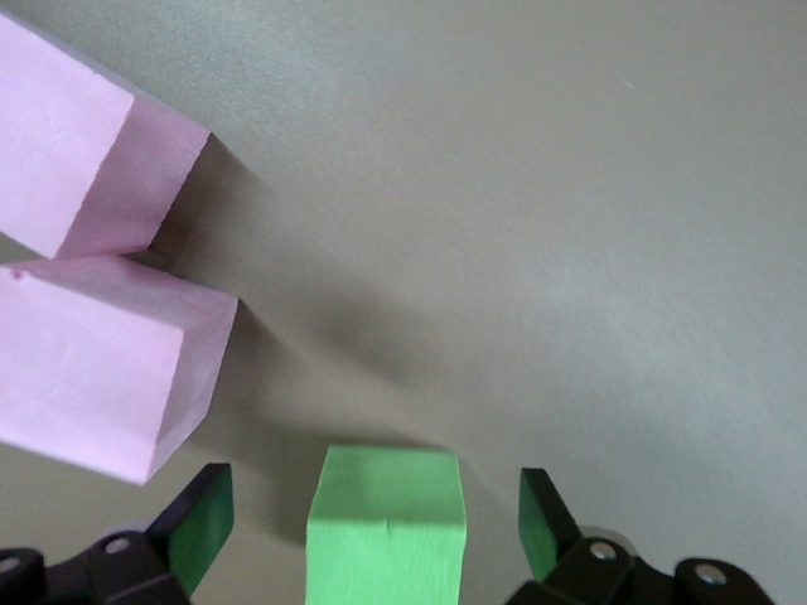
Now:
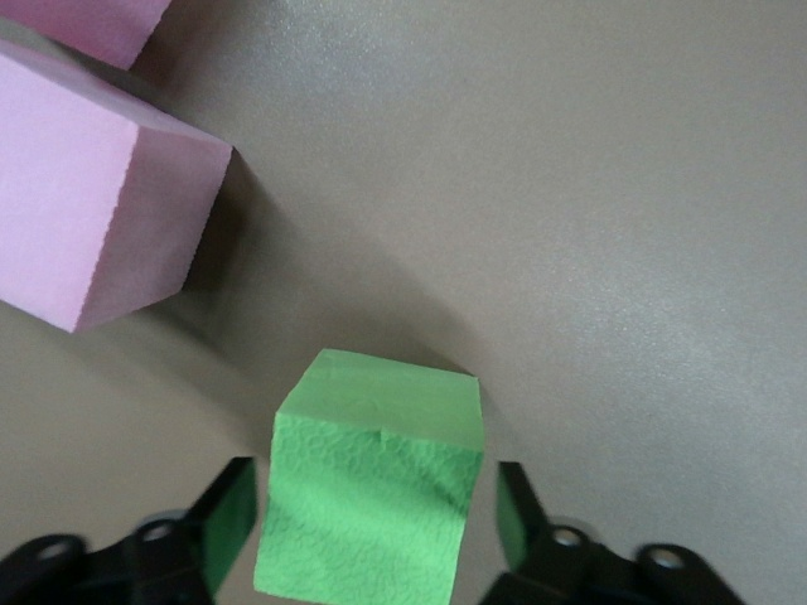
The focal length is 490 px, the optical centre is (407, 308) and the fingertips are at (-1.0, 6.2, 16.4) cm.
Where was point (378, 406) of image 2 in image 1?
[382, 500]
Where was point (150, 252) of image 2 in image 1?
[188, 403]
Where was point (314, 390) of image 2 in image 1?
[331, 492]
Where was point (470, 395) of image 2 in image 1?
[452, 474]
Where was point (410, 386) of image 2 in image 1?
[403, 473]
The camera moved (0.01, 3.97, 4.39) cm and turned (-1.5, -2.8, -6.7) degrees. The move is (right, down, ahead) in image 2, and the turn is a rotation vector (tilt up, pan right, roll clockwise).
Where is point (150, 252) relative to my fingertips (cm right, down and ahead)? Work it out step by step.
Same point in image 1: (188, 403)
Lens distortion: small
With the camera's turn undone = (188, 403) rotated by (1.5, 2.8, 6.7) degrees = (208, 364)
Shift in y = 364 - 252 = 112 px
Pixels from centre = 364 - 308 = 56 px
Depth = (focal length * move down - pixels from centre * move ahead) / shift = (490 * 3.97 - 56 * 4.39) / 112 = (1945.3 - 245.84) / 112 = 1699.46 / 112 = 15.2 cm
Right of the camera = (x - centre x) * depth / focal length = (150 - 407) * 15.2 / 490 = -8.0 cm
Down from the camera = (y - centre y) * depth / focal length = (252 - 308) * 15.2 / 490 = -1.7 cm
Offset = (right, down, depth) - fingertips = (-8.0, -1.7, 15.2) - (-1.0, 6.2, 16.4) = (-7.0, -7.9, -1.2) cm
Would the fingertips close on that exact spot? no
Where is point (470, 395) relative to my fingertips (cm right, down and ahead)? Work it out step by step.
Same point in image 1: (452, 474)
Lens distortion: small
With the camera's turn undone = (452, 474) rotated by (1.5, 2.8, 6.7) degrees = (457, 466)
Shift in y = 466 - 395 = 71 px
Pixels from centre = 466 - 308 = 158 px
Depth = (focal length * move down - pixels from centre * move ahead) / shift = (490 * 3.97 - 158 * 4.39) / 71 = (1945.3 - 693.62) / 71 = 1251.68 / 71 = 17.6 cm
Right of the camera = (x - centre x) * depth / focal length = (470 - 407) * 17.6 / 490 = 2.3 cm
Down from the camera = (y - centre y) * depth / focal length = (395 - 308) * 17.6 / 490 = 3.1 cm
Offset = (right, down, depth) - fingertips = (2.3, 3.1, 17.6) - (-1.0, 6.2, 16.4) = (3.3, -3.1, 1.2) cm
Would the fingertips close on that exact spot? no
